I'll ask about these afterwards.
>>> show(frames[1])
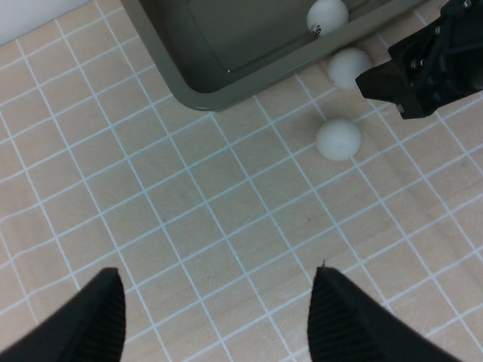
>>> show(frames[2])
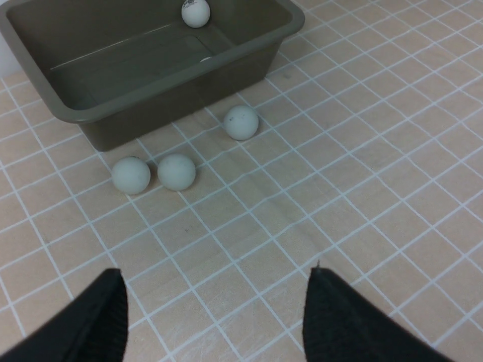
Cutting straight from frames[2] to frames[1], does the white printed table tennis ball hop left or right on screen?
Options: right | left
right
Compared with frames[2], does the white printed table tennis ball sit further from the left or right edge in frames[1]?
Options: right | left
left
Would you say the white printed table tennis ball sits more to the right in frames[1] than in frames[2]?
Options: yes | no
yes
